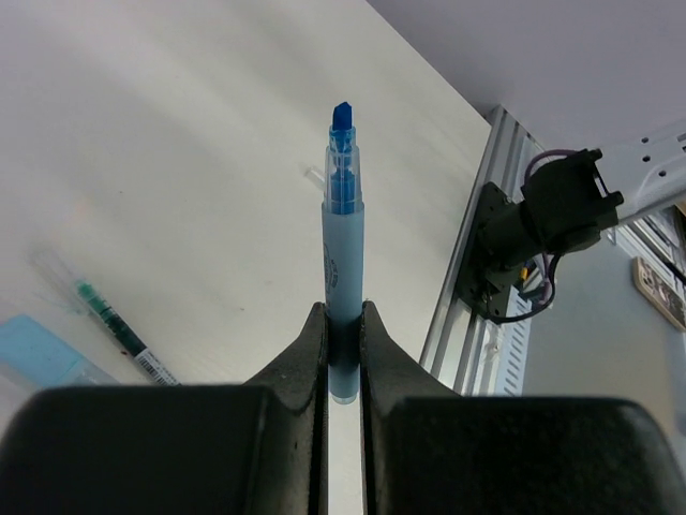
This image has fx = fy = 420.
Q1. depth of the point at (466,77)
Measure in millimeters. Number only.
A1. 677

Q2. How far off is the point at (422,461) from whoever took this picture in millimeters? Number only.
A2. 43

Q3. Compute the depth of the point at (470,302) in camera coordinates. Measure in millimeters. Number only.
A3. 445

